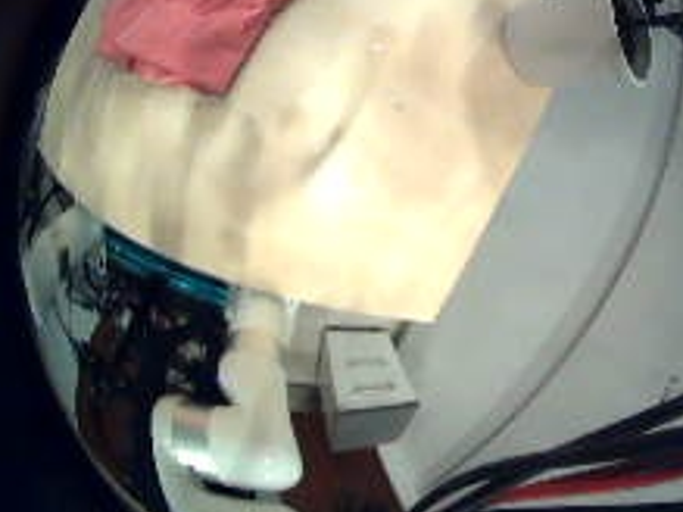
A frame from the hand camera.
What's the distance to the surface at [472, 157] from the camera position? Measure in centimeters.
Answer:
32.9 centimeters
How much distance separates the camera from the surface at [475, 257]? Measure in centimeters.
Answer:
93.4 centimeters
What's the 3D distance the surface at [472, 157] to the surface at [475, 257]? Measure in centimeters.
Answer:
73.6 centimeters
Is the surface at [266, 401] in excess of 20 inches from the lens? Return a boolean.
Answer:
False
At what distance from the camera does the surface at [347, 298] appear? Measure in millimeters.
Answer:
439 millimeters
